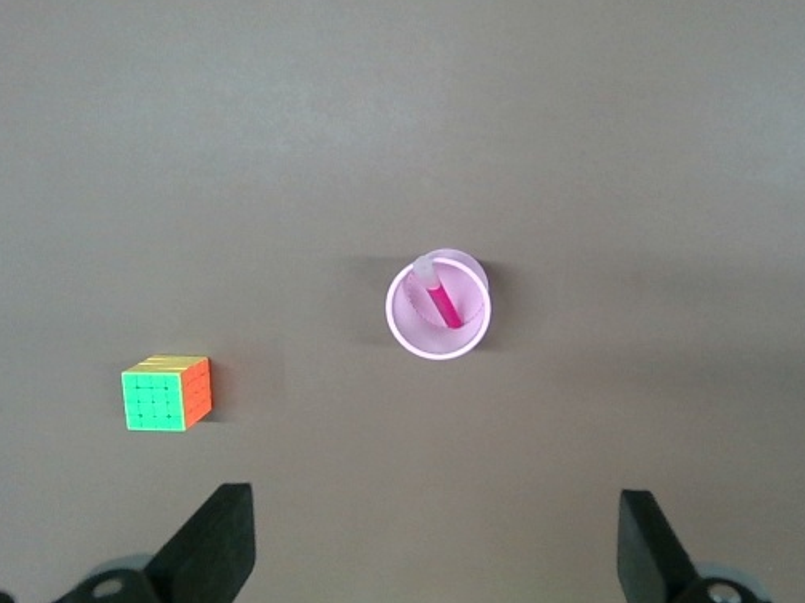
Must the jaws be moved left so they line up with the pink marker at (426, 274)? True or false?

True.

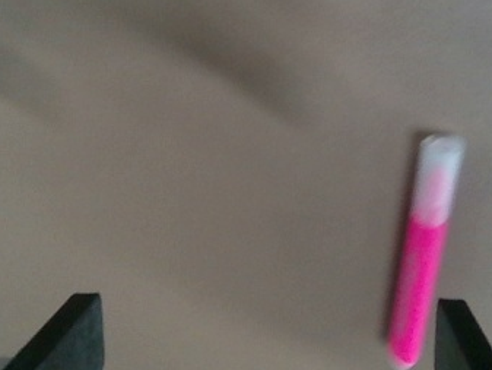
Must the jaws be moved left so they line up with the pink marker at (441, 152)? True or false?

False.

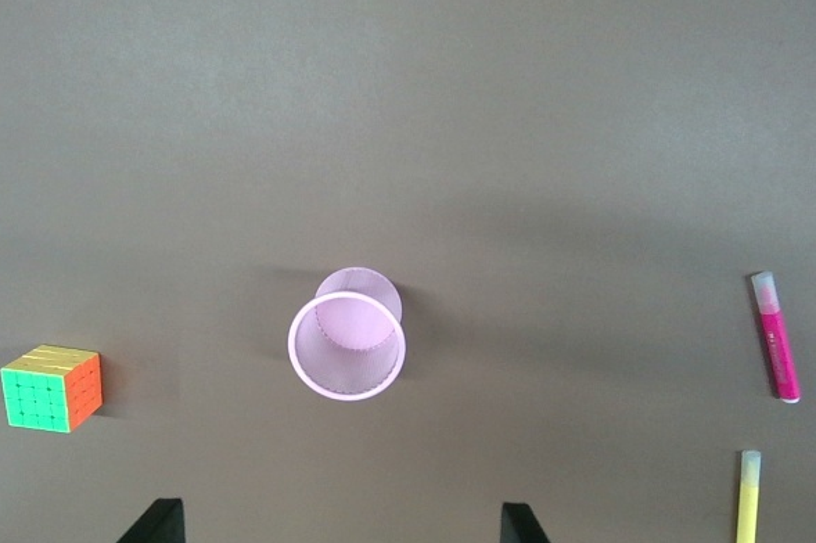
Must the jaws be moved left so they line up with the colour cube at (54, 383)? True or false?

True.

